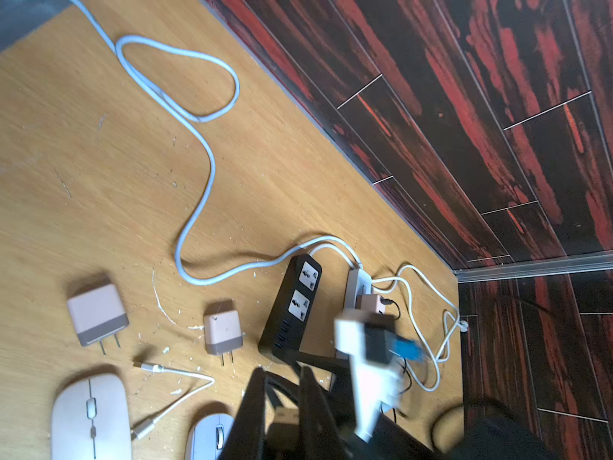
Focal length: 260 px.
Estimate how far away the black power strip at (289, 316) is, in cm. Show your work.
True size ≈ 15.7 cm
Opposite edges: (274, 357), (312, 257)
Size in the image = √((312 - 274)² + (357 - 257)²) = 107 px
Distance = focal length · true size / size in the image = 260 · 15.7 / 107 = 38.1 cm
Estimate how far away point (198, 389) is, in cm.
30.6
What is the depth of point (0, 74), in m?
0.26
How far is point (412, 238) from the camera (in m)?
0.74
